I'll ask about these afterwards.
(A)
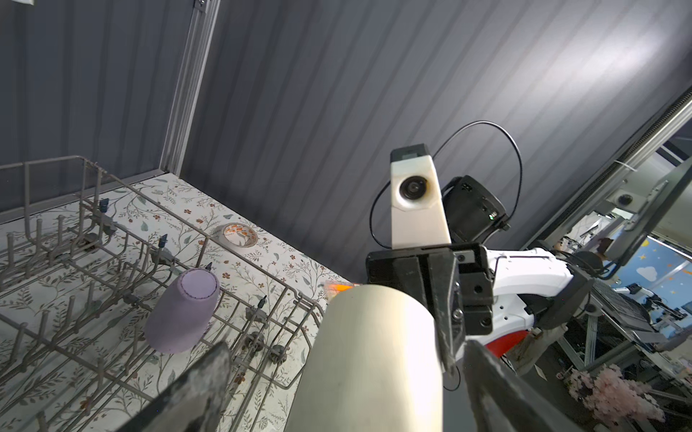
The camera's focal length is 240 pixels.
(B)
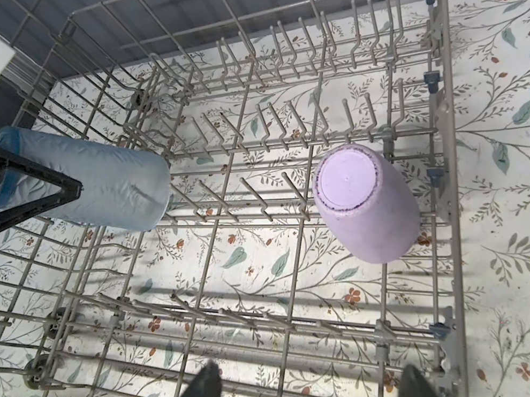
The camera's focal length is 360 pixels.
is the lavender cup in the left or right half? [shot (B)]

right

